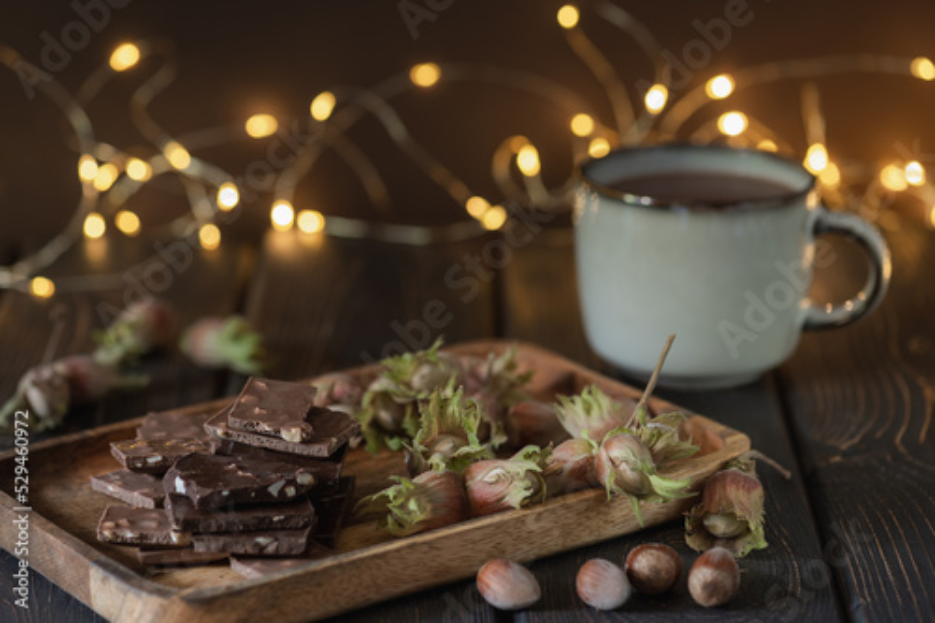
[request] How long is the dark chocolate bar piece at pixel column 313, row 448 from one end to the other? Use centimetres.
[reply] 4.7 cm
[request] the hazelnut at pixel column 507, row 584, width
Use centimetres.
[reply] 1.4 cm
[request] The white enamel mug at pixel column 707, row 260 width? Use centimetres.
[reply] 11.9 cm
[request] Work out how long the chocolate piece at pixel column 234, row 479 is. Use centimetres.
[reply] 4.5 cm
